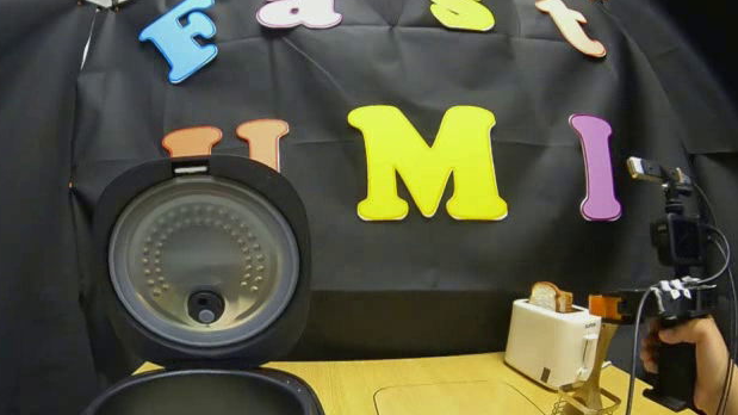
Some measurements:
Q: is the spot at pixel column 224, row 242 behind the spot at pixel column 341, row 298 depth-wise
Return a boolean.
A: False
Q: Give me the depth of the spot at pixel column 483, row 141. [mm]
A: The depth is 807 millimetres.
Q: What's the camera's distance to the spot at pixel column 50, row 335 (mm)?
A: It's roughly 598 millimetres from the lens.
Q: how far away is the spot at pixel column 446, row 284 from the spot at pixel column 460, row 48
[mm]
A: Best guess: 628 millimetres.
